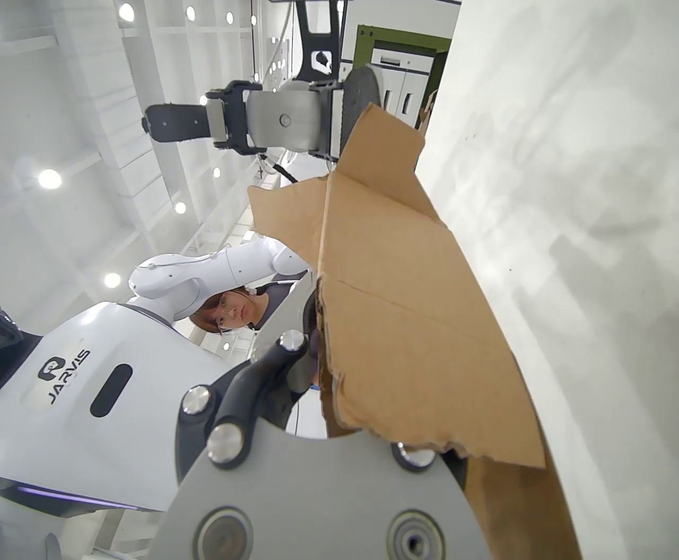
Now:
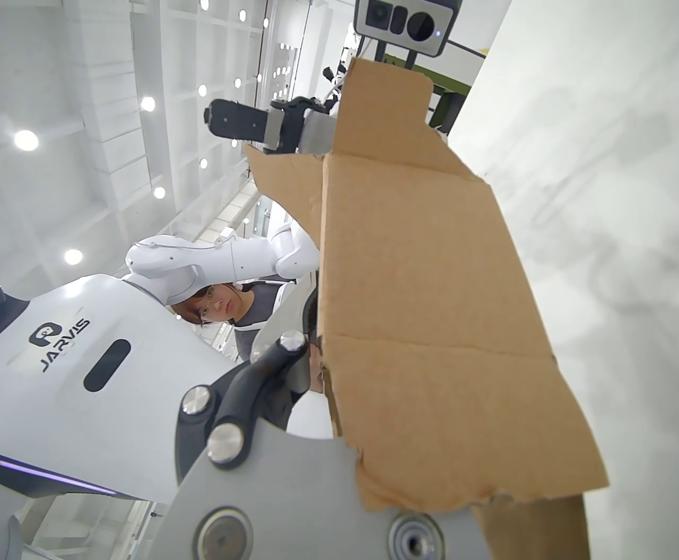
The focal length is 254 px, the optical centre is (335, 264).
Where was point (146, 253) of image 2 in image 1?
[146, 275]
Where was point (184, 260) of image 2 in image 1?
[183, 275]
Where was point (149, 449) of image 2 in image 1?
[160, 466]
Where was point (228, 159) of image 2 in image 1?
[239, 164]
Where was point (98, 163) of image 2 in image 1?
[120, 188]
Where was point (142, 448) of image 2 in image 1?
[153, 466]
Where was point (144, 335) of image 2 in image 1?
[146, 357]
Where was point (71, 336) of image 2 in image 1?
[73, 367]
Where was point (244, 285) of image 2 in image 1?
[258, 289]
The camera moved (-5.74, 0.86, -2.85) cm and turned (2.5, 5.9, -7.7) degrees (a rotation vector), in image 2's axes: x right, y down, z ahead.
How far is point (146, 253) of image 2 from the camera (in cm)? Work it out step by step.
In image 1: (146, 275)
Lens distortion: too large to triangulate
Estimated depth: about 45.8 cm
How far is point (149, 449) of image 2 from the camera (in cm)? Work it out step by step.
In image 1: (160, 466)
Lens distortion: too large to triangulate
Estimated depth: about 28.7 cm
